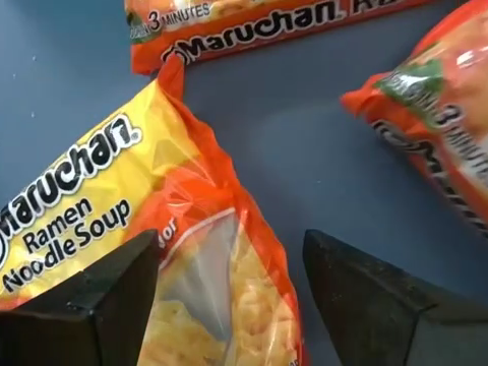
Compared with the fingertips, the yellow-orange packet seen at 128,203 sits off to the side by 3 centimeters to the left.
